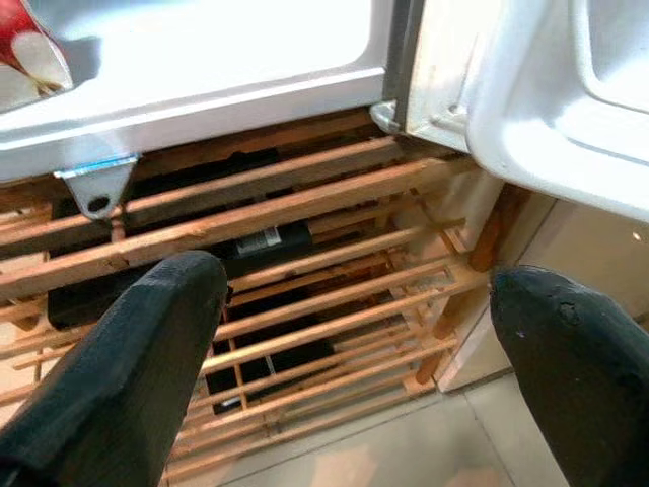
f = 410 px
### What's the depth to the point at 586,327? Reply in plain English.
The camera depth at the point at 586,327 is 0.068 m.

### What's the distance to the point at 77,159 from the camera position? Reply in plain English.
In this image, the depth of the point at 77,159 is roughly 0.224 m.

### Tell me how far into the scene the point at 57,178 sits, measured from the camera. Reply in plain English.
The z-distance from the camera to the point at 57,178 is 0.234 m.

